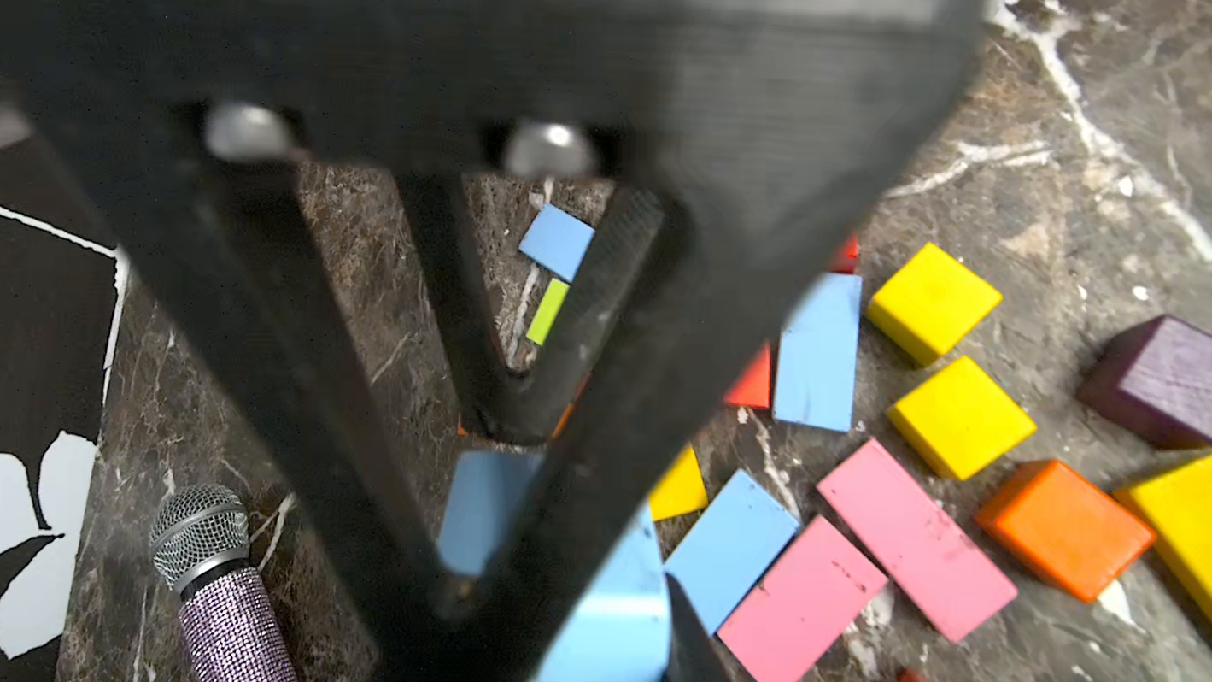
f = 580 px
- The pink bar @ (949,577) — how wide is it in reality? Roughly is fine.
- ~3 cm
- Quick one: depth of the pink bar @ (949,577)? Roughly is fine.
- ~20 cm
